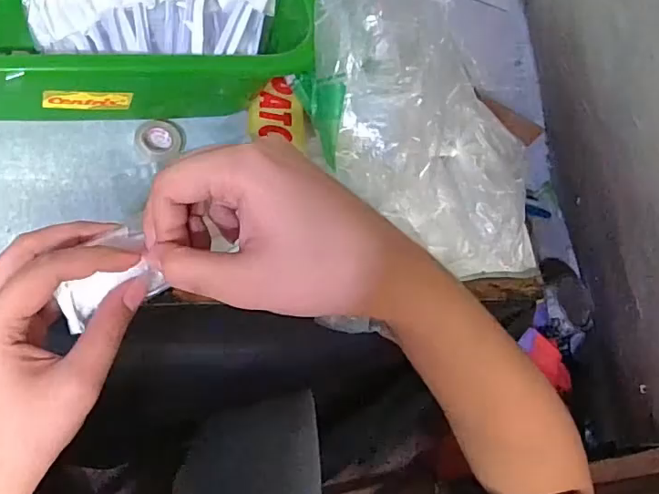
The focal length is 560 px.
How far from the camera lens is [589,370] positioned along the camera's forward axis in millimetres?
1527

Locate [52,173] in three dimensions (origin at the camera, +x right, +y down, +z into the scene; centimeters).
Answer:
(-23.2, -6.9, 43.5)

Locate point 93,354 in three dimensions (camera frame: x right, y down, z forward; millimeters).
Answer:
(-107, 48, 235)

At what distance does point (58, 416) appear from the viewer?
0.732 ft

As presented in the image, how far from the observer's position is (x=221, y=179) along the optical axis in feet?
0.751

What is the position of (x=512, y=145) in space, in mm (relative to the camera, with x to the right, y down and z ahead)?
(210, -114, 597)

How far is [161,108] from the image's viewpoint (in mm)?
484

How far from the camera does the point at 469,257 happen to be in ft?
1.760

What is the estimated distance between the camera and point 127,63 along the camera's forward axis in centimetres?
37.0

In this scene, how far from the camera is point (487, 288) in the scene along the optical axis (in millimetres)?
579

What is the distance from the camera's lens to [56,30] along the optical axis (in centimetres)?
44.8

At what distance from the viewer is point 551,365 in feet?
4.027
